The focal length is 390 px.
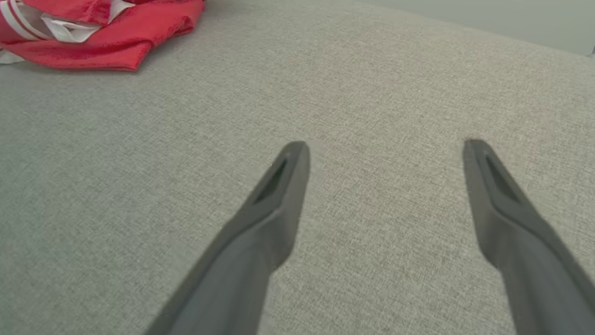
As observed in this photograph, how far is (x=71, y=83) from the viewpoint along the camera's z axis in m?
0.392

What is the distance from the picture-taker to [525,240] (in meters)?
0.071

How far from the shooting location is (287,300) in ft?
0.704

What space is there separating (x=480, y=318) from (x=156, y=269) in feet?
0.588

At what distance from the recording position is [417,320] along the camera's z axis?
0.193 meters

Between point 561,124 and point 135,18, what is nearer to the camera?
point 561,124

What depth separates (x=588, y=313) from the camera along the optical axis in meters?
0.058

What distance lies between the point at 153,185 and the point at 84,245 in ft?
0.168

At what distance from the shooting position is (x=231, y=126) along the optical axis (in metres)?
0.311

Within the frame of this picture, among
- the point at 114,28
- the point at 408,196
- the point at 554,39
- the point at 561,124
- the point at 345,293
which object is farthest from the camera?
the point at 554,39

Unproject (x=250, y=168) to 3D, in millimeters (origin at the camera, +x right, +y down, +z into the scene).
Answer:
(-31, 0, 278)

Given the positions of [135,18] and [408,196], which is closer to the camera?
[408,196]

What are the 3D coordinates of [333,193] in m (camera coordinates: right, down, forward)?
(0.024, 0.017, 0.251)

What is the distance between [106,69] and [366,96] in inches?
9.97

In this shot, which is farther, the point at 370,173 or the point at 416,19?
the point at 416,19

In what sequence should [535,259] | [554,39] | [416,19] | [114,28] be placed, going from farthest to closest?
[554,39] → [416,19] → [114,28] → [535,259]

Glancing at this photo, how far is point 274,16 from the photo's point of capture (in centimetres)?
45.5

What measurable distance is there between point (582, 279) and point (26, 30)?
462 millimetres

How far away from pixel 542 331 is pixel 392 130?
0.230m

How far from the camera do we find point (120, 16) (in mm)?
398

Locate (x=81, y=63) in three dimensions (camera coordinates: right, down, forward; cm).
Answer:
(-19.9, -9.8, 38.8)

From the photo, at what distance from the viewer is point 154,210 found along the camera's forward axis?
0.889ft

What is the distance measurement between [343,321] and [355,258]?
33 mm
